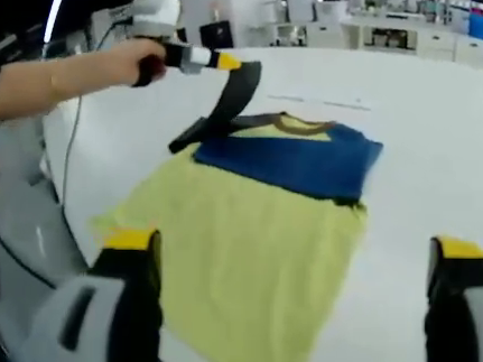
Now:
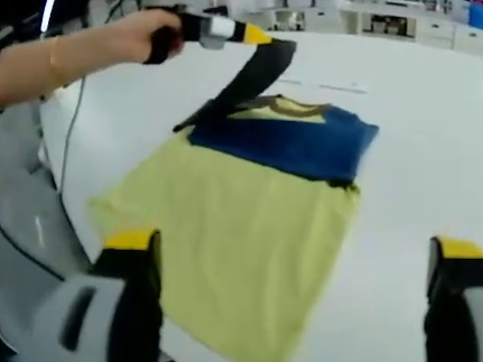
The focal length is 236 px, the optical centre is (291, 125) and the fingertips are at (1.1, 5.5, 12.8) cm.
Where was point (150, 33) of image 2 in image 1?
[138, 59]
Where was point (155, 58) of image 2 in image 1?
[142, 81]
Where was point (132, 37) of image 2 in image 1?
[123, 62]
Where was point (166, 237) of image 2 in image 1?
[167, 239]
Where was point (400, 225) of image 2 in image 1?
[407, 242]
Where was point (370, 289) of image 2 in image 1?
[378, 306]
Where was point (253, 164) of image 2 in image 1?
[259, 182]
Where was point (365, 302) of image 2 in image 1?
[373, 319]
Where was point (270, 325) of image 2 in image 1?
[278, 343]
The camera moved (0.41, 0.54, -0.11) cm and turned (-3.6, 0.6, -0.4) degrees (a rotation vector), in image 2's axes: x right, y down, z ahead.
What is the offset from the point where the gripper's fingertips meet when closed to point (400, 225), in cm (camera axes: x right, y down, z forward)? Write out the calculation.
In image 1: (407, 242)
Lens distortion: too large to triangulate
Depth: about 22.7 cm
Right of the camera: about 12.2 cm
Down from the camera: about 11.3 cm
Offset = (right, down, depth) - fingertips = (12.2, 11.3, 22.7) - (1.1, 5.5, 12.8) = (11.1, 5.8, 9.9) cm
If I closed now, would that point be between the fingertips? no
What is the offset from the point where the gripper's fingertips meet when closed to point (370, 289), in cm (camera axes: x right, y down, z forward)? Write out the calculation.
In image 1: (378, 306)
Lens distortion: too large to triangulate
Depth: about 17.4 cm
Right of the camera: about 7.4 cm
Down from the camera: about 15.5 cm
Offset = (right, down, depth) - fingertips = (7.4, 15.5, 17.4) - (1.1, 5.5, 12.8) = (6.3, 10.0, 4.6) cm
If I closed now, would that point be between the fingertips? no
